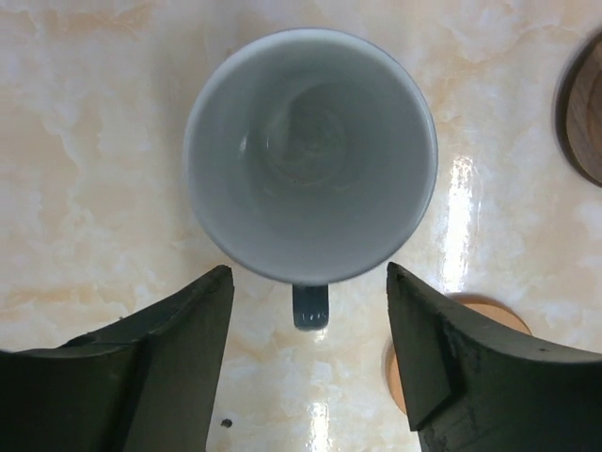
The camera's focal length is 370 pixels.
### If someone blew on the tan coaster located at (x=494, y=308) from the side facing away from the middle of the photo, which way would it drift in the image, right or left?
Left

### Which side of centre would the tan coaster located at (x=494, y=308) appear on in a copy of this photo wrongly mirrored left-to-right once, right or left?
Left

